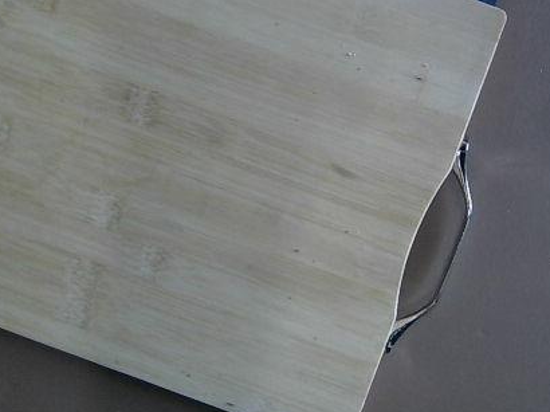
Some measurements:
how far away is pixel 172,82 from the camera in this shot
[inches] 12.4 inches
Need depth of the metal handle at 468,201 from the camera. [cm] 31.1 centimetres
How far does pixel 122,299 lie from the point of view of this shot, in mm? 336 millimetres
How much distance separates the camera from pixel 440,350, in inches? 12.9 inches
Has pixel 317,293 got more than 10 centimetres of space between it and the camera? Yes
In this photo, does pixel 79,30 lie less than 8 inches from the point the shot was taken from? No
